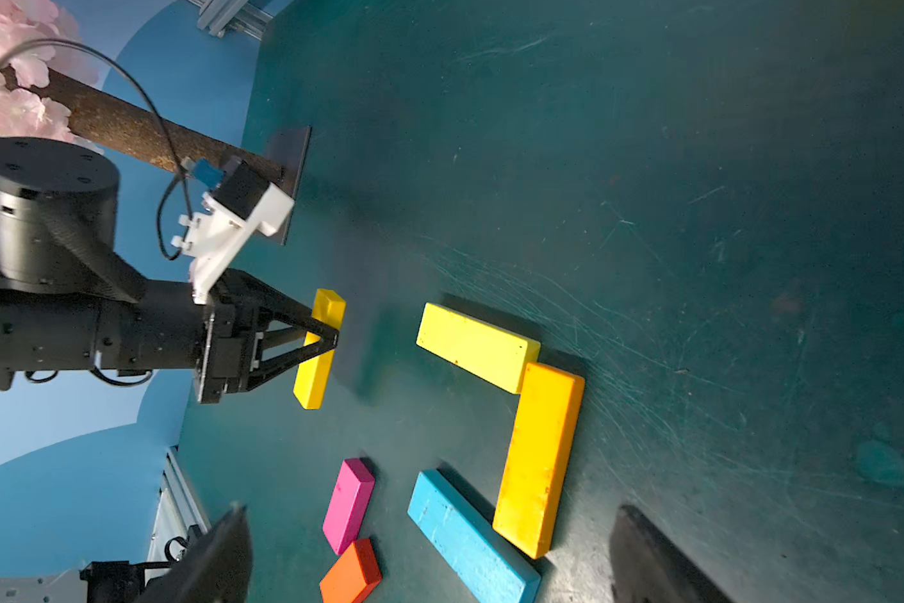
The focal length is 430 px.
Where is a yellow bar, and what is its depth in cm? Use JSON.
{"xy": [550, 400], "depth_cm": 22.3}
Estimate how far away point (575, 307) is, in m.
0.23
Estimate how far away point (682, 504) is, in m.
0.18
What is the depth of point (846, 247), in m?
0.16
